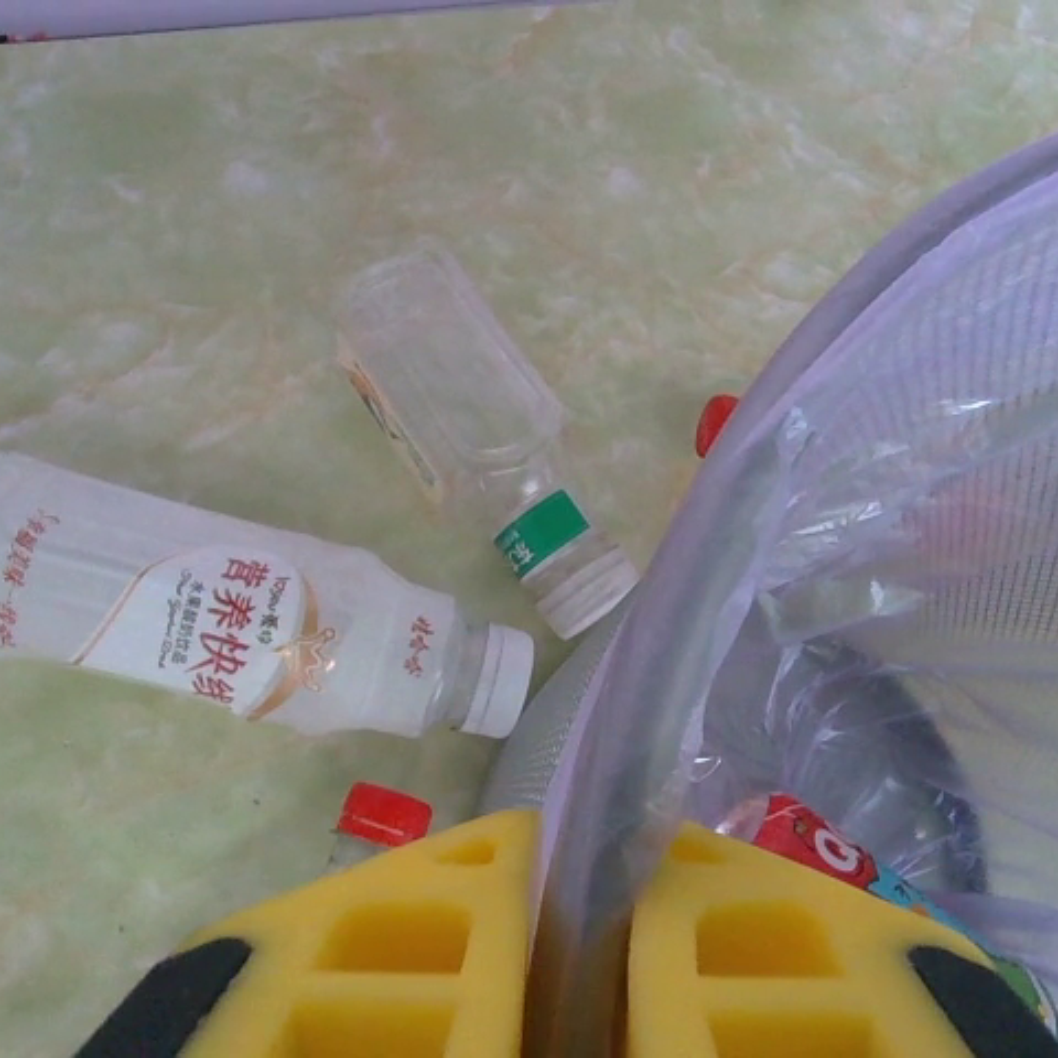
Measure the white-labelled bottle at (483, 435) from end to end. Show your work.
Actual size ≈ 16.6 cm
Edge pixels: (364, 271), (611, 610)
Size in the image = √((611 − 364)² + (610 − 271)²) = 419 px
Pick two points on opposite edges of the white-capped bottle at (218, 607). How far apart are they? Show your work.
Actual size ≈ 5.8 cm
Edge pixels: (198, 695), (239, 522)
Size in the image = √((239 − 198)² + (695 − 522)²) = 178 px
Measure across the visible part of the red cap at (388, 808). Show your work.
Actual size ≈ 1.8 cm
Edge pixels: (377, 842), (394, 790)
Size in the image = √((394 − 377)² + (842 − 790)²) = 55 px
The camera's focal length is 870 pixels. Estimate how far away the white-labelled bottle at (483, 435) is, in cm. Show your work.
Depth = focal length × actual size / size in the image = 870 × 16.6 / 419 = 34.5 cm
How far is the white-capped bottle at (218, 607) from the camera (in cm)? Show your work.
Depth = focal length × actual size / size in the image = 870 × 5.8 / 178 = 28.3 cm
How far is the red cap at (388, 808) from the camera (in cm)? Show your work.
Depth = focal length × actual size / size in the image = 870 × 1.8 / 55 = 28.5 cm
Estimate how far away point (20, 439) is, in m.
0.336
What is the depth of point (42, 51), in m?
0.387
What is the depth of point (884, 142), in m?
0.501
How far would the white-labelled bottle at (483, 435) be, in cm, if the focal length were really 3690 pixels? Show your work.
Depth = focal length × actual size / size in the image = 3690 × 16.6 / 419 = 146.2 cm
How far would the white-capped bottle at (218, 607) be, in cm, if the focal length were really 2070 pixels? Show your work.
Depth = focal length × actual size / size in the image = 2070 × 5.8 / 178 = 67.4 cm
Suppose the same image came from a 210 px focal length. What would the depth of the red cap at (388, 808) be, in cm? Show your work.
Depth = focal length × actual size / size in the image = 210 × 1.8 / 55 = 6.9 cm
